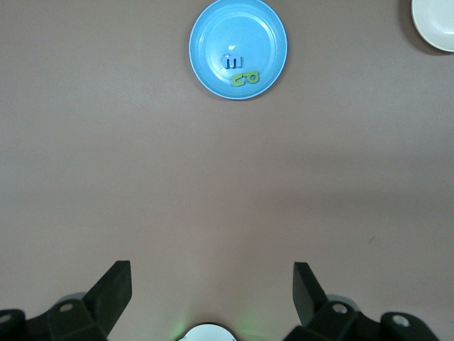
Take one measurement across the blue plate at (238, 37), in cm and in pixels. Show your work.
Real size ≈ 19.8 cm
Edge pixels: (189, 49), (286, 49)
Apparent size = 286 - 189 = 97 px
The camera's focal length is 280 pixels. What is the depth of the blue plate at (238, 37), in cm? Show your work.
Depth = focal length * real size / apparent size = 280 * 19.8 / 97 = 57.2 cm
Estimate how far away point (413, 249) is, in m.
0.652
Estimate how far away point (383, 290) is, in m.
0.675
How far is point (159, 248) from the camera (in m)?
0.674
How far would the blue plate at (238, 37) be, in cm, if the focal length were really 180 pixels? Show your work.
Depth = focal length * real size / apparent size = 180 * 19.8 / 97 = 36.7 cm
